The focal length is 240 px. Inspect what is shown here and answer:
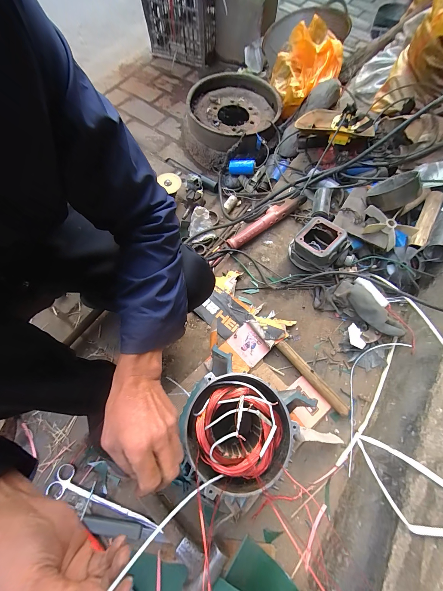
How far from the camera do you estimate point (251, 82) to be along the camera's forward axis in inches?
44.27

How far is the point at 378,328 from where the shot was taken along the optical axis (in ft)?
1.957

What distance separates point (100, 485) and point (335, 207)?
955mm

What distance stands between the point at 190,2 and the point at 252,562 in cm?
260.4

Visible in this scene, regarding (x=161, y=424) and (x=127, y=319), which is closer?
(x=161, y=424)

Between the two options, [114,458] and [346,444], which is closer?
[114,458]

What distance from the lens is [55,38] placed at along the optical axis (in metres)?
0.188

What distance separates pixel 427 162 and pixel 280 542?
40.43 inches

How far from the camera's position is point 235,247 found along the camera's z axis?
28.92 inches

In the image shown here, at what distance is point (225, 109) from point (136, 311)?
134.3 cm

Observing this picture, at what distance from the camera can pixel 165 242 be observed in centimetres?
33.7

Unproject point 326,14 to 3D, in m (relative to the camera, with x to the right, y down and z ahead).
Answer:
(0.456, -1.217, 1.042)

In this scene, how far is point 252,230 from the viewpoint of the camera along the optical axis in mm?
731

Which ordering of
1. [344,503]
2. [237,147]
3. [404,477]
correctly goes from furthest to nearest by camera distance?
[237,147], [344,503], [404,477]

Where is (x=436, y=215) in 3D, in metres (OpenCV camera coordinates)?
(0.612, -0.228, 0.685)

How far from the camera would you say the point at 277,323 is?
619mm

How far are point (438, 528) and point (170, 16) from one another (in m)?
2.476

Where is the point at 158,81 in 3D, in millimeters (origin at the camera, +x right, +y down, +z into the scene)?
(-374, -1266, 1427)

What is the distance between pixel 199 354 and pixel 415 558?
48.2 centimetres

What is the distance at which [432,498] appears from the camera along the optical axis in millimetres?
369

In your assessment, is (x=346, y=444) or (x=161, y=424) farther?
(x=346, y=444)

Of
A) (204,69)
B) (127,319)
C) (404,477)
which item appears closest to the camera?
(127,319)

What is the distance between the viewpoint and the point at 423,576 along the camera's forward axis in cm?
33.4
